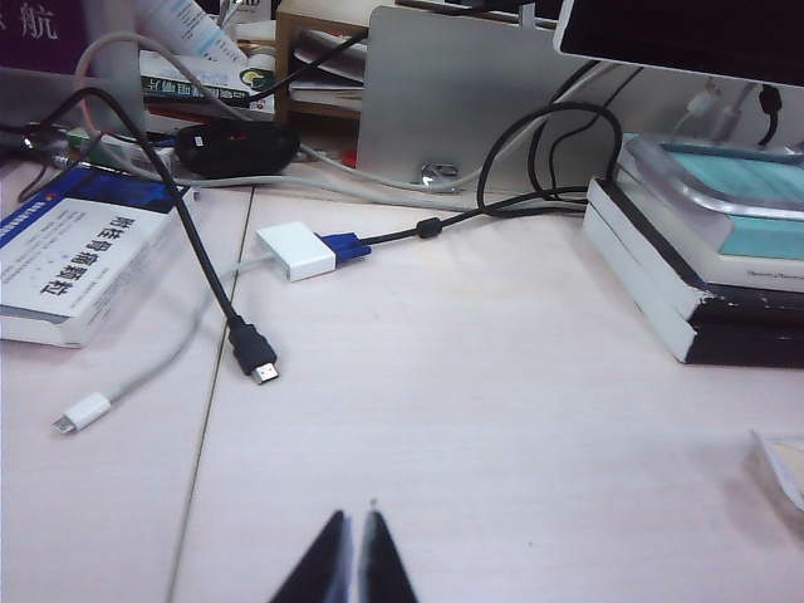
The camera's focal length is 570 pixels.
[INFO] the white adapter at pixel 297,250 fingertip range (cm): 36.1
[INFO] the packet at pixel 785,462 distance from fingertips (cm): 35.4
[INFO] the blue-white box at pixel 78,270 fingertip range (cm): 34.3
